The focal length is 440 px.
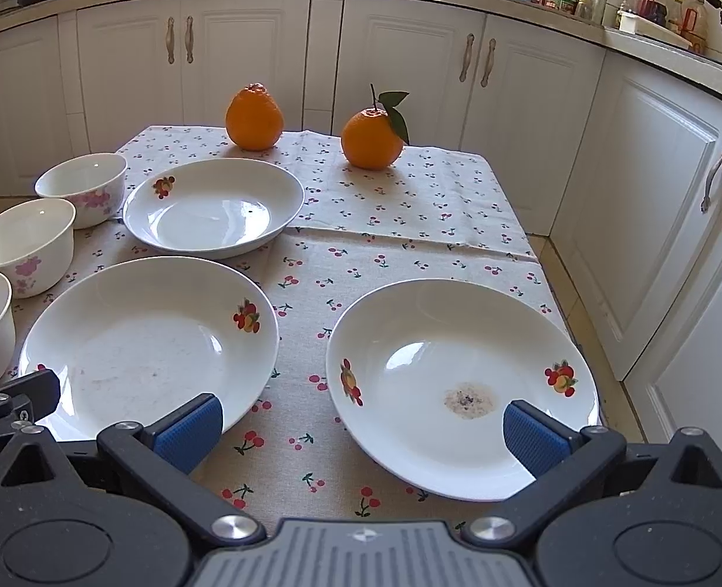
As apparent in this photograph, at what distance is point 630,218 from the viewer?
92.7cm

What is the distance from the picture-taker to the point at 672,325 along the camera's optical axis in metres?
0.746

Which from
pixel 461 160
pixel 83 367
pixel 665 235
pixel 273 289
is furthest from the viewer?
pixel 665 235

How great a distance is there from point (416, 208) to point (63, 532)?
48.9 centimetres

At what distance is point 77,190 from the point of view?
42.0 centimetres

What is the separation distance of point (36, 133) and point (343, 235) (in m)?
1.475

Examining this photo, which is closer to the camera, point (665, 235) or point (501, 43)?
point (665, 235)

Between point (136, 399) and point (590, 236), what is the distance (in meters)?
1.212

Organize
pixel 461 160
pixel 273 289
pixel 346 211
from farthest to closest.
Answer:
pixel 461 160 → pixel 346 211 → pixel 273 289

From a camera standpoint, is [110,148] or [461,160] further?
[110,148]

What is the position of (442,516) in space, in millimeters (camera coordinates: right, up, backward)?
(46, -124, -219)

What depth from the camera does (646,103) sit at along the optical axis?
826 millimetres

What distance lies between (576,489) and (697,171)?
0.912m

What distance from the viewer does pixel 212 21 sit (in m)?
1.003

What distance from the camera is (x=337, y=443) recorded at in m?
0.253

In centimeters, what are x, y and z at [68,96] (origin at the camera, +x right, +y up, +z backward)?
(-97.1, 65.9, -110.9)

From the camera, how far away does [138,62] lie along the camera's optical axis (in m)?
1.066

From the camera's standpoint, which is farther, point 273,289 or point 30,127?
point 30,127

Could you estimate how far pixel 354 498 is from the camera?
22.5cm

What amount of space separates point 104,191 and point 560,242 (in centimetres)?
129.8

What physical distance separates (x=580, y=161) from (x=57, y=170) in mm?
1321

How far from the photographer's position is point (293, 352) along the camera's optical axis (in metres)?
0.306

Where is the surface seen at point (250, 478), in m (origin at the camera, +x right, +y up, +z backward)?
(-0.063, -0.103, -0.226)
